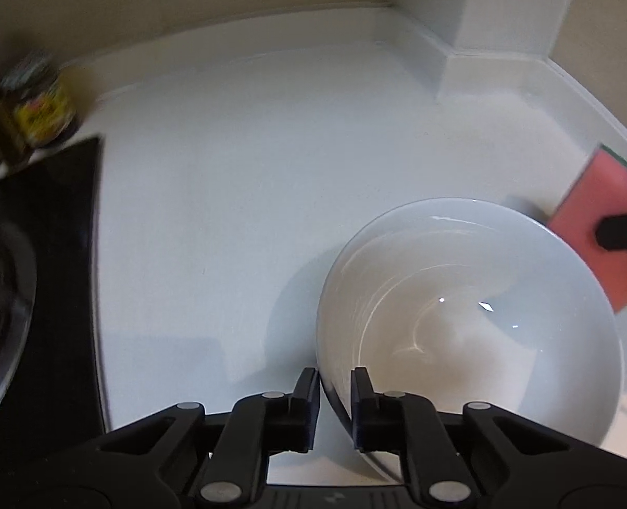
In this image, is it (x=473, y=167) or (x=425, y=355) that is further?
(x=473, y=167)

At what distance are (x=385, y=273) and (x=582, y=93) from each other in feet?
1.166

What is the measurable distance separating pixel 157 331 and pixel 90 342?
0.047m

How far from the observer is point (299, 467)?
0.593 feet

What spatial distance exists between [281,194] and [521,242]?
175mm

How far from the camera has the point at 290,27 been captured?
41.0 cm

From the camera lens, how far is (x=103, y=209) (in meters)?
0.284

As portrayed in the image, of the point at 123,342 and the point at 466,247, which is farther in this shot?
the point at 123,342

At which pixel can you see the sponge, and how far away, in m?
(596, 192), 0.168 m

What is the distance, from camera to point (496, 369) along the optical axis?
0.622 feet

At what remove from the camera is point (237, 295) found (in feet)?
0.790

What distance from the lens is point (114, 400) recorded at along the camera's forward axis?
7.80 inches

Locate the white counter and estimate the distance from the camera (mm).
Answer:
(233, 208), 282 mm

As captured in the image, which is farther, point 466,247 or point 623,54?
point 623,54

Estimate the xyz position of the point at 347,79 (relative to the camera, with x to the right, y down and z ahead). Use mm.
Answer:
(34, -190, 397)

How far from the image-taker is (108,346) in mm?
218

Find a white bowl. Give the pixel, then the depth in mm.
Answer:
(467, 313), 195 mm

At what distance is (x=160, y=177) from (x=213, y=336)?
0.502 feet

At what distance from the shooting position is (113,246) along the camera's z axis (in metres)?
0.263

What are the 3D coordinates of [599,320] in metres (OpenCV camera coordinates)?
(0.137, 0.029, 0.152)
